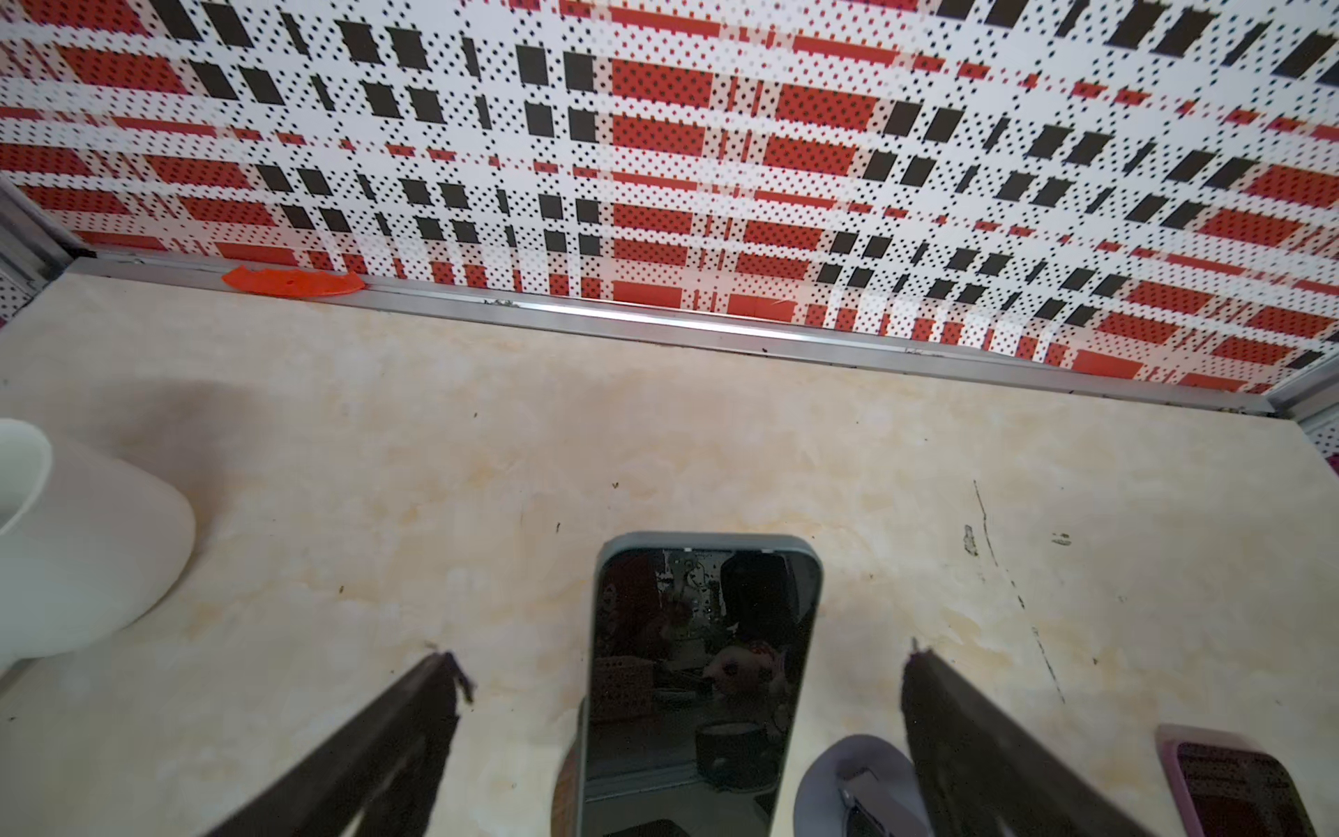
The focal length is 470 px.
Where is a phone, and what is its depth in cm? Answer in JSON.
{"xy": [704, 602], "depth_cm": 14.2}
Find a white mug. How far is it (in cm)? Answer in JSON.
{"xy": [123, 513], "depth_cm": 24.2}
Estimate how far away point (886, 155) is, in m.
0.355
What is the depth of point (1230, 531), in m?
0.378
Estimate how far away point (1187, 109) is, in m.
0.316
